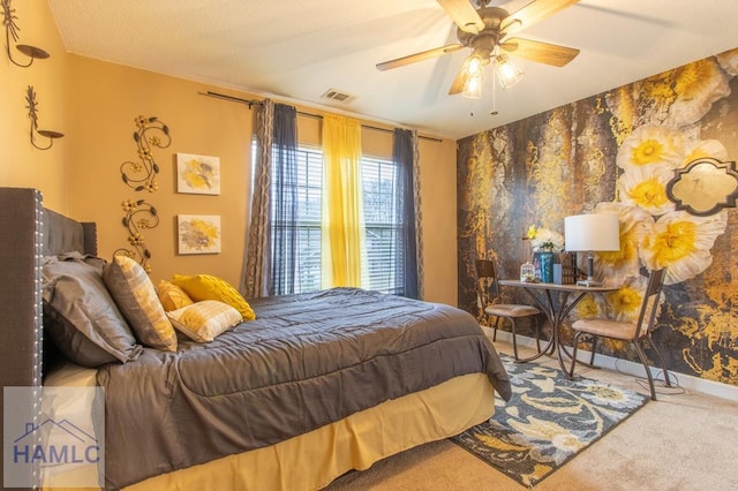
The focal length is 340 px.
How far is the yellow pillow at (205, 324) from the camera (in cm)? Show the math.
Edge pixels: (177, 330), (236, 309)
Real size ~ 30.2 cm
Size in the image = sqrt((236 - 177)**2 + (330 - 309)**2) = 63 px
Distance = focal length * real size / size in the image = 340 * 30.2 / 63 = 163.0 cm
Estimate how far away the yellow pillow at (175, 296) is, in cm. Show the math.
Edge pixels: (162, 280), (177, 309)
Real size ~ 17.9 cm
Size in the image = sqrt((177 - 162)**2 + (309 - 280)**2) = 33 px
Distance = focal length * real size / size in the image = 340 * 17.9 / 33 = 184.4 cm
